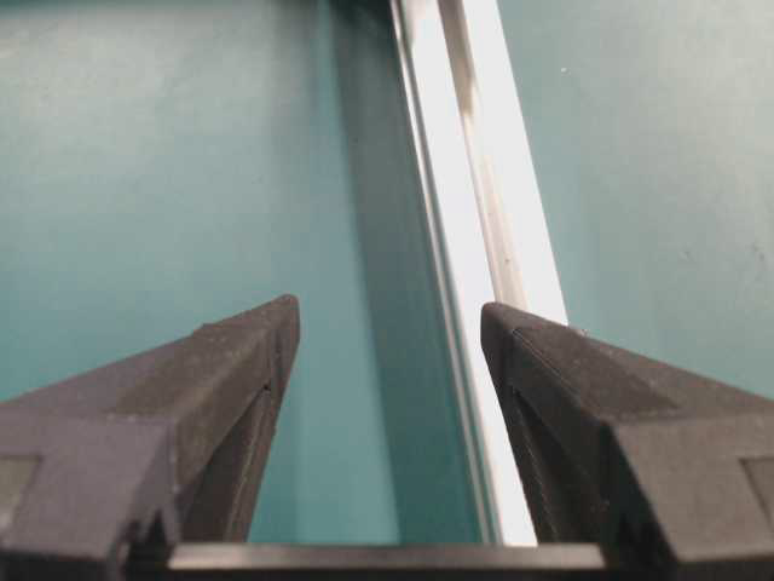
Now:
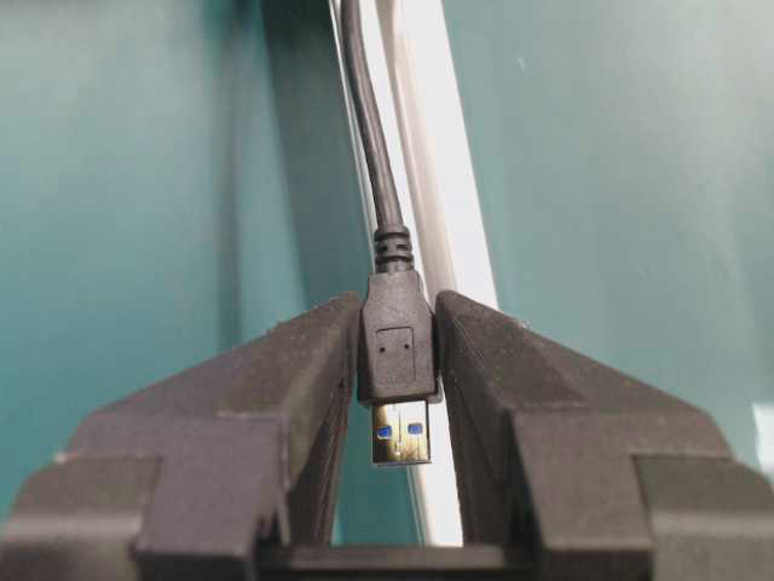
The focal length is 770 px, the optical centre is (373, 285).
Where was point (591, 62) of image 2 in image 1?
[633, 81]
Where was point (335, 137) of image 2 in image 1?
[398, 135]
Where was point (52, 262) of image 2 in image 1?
[129, 233]
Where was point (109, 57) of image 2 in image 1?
[194, 63]
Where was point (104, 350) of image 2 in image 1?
[172, 314]
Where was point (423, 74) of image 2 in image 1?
[484, 69]
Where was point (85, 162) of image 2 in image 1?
[166, 148]
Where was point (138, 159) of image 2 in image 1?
[215, 147]
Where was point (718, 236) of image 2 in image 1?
[761, 234]
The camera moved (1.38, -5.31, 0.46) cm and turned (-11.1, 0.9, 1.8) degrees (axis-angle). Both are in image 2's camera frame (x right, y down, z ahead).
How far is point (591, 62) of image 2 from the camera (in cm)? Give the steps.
Same point in image 1: (633, 81)
Lens distortion: small
With the camera's turn undone = (633, 81) rotated by (11.1, -0.9, -1.8) degrees = (629, -97)
Disparity in y = -97 − 62 = -159 px
Pixels from centre = -97 − 285 = -382 px
Depth = (focal length × move down − pixels from centre × move ahead) / disparity = (770 × (-5.31) − (-382) × 0.46) / (-159) = (-4088.7 − (-175.72)) / (-159) = -3912.98 / (-159) = 24.6 cm
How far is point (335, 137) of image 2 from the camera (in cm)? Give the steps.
Same point in image 1: (398, 135)
Lens distortion: small
With the camera's turn undone = (398, 135) rotated by (11.1, -0.9, -1.8) degrees = (380, -29)
Disparity in y = -29 − 137 = -166 px
Pixels from centre = -29 − 285 = -314 px
Depth = (focal length × move down − pixels from centre × move ahead) / disparity = (770 × (-5.31) − (-314) × 0.46) / (-166) = (-4088.7 − (-144.44)) / (-166) = -3944.26 / (-166) = 23.8 cm
